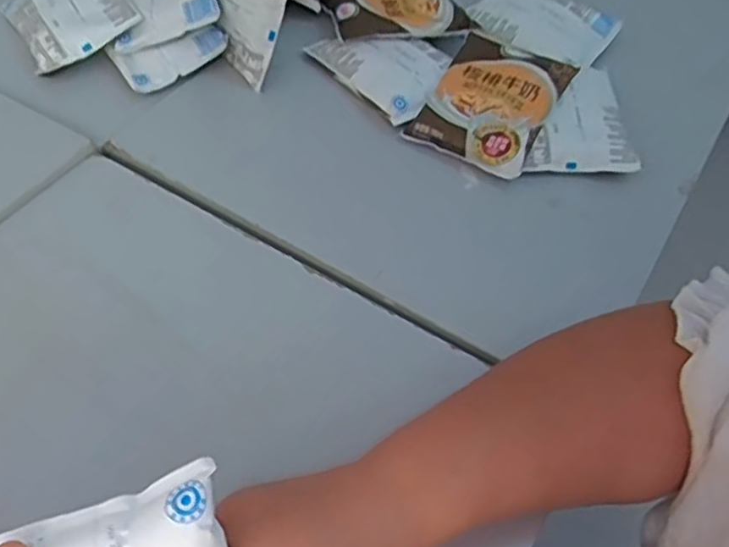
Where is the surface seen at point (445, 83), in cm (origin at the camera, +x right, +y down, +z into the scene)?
(6.5, -15.3, 56.1)

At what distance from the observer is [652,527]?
1.251 ft

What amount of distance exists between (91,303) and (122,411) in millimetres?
81

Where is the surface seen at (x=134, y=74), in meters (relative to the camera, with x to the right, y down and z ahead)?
(-0.194, -0.166, 0.567)

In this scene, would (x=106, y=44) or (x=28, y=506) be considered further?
(x=106, y=44)

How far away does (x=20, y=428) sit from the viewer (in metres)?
0.366

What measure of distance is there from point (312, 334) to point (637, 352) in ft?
0.644

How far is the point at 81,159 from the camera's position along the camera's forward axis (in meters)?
0.503

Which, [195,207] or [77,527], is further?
[195,207]

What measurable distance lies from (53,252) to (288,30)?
0.317 m

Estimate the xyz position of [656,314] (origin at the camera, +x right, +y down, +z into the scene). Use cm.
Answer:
(15.3, 2.2, 36.2)

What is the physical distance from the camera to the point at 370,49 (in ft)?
1.941

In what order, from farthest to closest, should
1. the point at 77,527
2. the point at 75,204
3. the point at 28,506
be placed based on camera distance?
the point at 75,204
the point at 28,506
the point at 77,527

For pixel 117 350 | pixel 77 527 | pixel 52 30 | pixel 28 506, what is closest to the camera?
pixel 77 527

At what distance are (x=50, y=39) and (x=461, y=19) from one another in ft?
1.169

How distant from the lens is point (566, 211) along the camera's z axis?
524 millimetres

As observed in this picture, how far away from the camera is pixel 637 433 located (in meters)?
0.331

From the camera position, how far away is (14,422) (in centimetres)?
36.8

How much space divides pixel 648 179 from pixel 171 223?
0.364 metres

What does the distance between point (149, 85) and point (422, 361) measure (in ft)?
1.084

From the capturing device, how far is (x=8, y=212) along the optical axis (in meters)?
0.471

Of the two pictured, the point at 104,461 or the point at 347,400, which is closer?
the point at 104,461

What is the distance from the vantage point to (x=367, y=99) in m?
0.571
